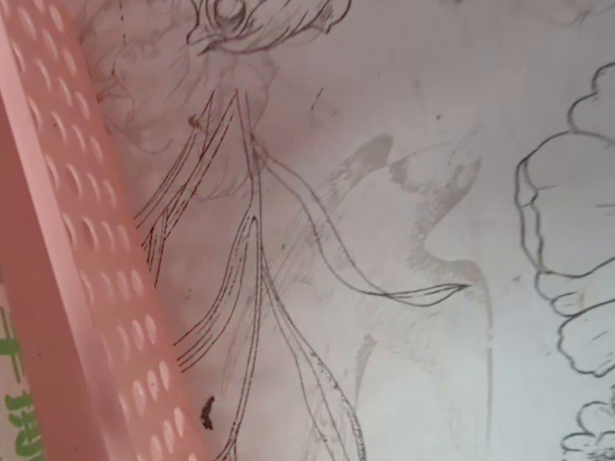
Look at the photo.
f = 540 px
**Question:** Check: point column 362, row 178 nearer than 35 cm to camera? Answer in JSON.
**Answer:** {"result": true}

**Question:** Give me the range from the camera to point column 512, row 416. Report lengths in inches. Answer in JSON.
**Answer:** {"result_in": 7.4}

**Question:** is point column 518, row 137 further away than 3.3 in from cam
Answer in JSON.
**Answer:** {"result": true}

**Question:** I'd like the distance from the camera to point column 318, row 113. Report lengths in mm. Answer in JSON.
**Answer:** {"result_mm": 191}

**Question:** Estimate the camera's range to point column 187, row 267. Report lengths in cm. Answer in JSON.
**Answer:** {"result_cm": 19.0}

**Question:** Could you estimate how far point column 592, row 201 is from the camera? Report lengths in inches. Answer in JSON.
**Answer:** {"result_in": 7.4}

